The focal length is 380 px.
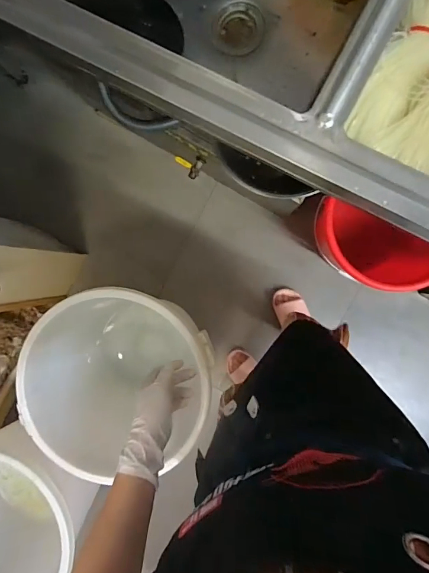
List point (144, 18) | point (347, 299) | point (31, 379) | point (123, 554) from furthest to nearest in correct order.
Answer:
point (347, 299)
point (31, 379)
point (144, 18)
point (123, 554)

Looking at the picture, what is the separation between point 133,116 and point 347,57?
692mm

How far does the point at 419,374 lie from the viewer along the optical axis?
1.326 m

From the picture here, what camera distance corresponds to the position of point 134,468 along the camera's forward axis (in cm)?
46.7

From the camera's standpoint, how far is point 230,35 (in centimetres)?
81.9

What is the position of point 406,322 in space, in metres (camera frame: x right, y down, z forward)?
(0.638, 0.121, 1.297)

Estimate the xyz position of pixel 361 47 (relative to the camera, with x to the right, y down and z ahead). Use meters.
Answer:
(0.206, -0.336, 0.545)

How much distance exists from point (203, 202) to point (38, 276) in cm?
60.1

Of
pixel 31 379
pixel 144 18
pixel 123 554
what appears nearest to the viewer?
pixel 123 554

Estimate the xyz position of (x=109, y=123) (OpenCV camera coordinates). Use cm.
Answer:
(-35.5, -54.8, 125.7)

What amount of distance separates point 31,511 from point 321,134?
149.4 cm

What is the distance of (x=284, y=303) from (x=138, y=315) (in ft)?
1.634

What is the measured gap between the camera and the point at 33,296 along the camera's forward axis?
1079 millimetres

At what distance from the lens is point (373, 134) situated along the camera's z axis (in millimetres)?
768

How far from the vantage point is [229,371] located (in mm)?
1325

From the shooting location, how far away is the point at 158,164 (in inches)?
50.31

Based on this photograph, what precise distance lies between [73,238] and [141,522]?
115.2cm

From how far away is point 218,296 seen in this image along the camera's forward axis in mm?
1375

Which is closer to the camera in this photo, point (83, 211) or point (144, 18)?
point (144, 18)

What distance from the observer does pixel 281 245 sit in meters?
1.333

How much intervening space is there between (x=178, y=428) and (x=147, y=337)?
38.6 cm

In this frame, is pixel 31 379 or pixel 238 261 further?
pixel 238 261

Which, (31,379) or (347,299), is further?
(347,299)
